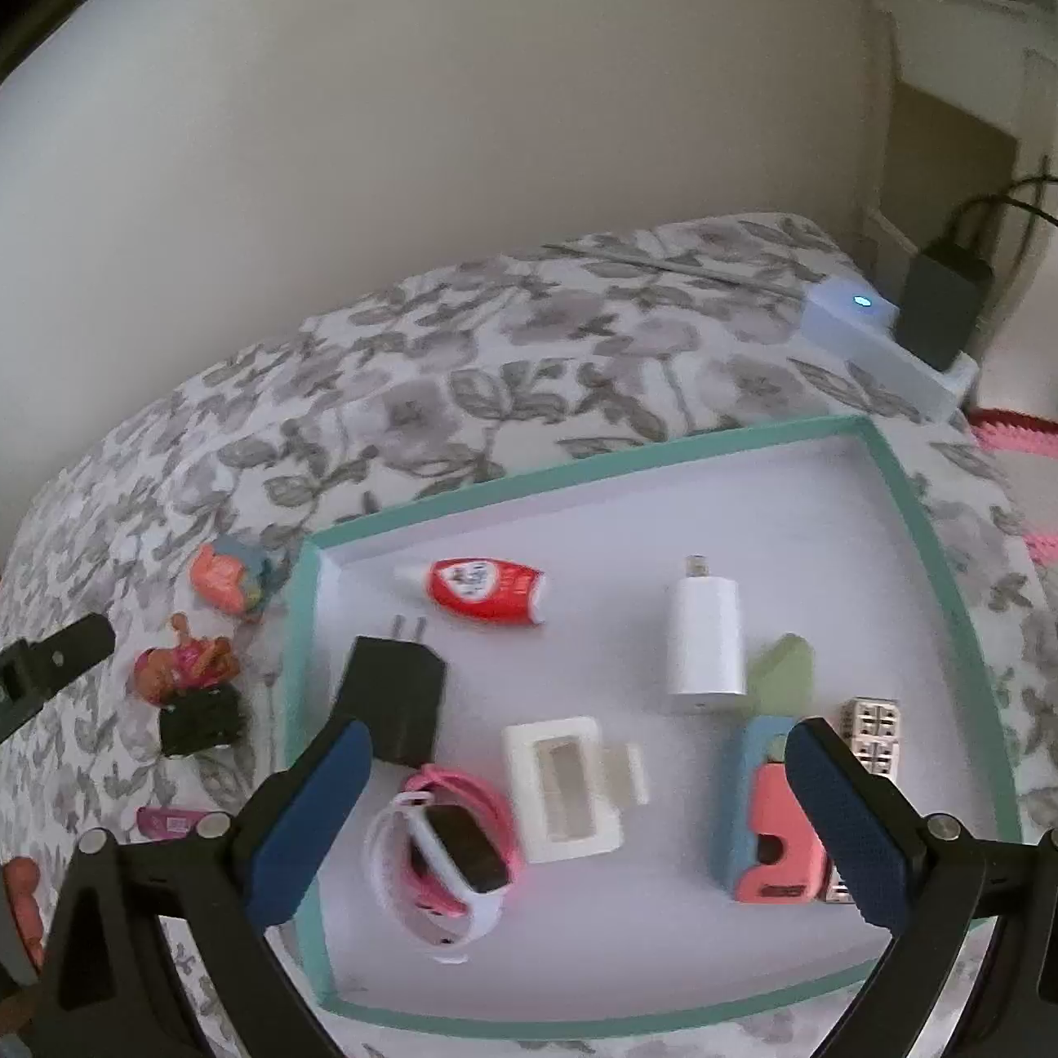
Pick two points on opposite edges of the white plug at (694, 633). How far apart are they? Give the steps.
Physical size ≈ 2.5 cm
Opposite edges: (669, 633), (741, 633)
Size in the image = 741 - 669 = 72 px
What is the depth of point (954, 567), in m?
0.194
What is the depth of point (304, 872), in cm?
6.8
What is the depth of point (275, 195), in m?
0.312
